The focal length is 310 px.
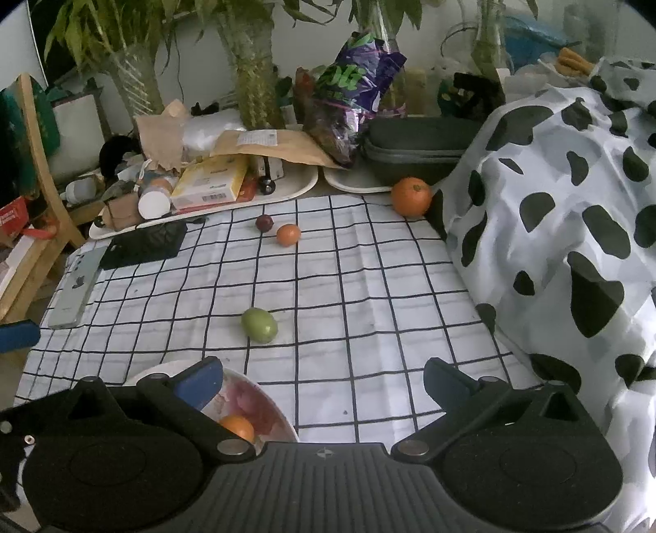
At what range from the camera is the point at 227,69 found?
2.539ft

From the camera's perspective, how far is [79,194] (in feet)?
2.250

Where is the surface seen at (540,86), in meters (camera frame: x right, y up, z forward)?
(0.333, 0.306, 0.308)

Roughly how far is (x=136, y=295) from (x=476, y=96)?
59.7cm

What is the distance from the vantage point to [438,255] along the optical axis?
0.322 m

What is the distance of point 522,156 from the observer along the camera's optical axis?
10.70 inches

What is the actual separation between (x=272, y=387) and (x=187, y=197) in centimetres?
32.1

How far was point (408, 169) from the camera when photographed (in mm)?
358

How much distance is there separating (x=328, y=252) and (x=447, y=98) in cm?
36.5

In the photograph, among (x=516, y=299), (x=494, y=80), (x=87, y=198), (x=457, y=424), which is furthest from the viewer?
(x=87, y=198)

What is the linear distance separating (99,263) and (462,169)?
521 mm

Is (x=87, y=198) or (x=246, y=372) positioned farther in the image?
(x=87, y=198)

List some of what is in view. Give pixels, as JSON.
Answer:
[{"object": "small orange fruit", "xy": [237, 427]}]

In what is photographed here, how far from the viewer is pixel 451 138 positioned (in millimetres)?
353

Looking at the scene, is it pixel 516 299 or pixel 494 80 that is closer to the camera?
pixel 516 299

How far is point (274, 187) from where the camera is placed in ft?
1.407

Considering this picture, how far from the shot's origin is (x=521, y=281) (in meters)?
0.246

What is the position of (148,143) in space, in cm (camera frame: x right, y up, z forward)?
(-27.9, 22.3, 38.8)
